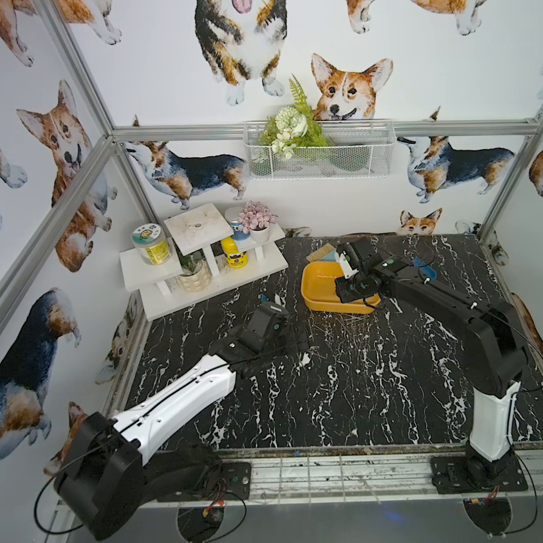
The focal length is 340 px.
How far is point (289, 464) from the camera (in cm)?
78.4
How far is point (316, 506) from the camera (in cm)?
74.2
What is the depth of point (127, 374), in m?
0.94
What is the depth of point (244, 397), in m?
0.88
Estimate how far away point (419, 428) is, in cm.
82.6
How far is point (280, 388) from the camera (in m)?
0.89
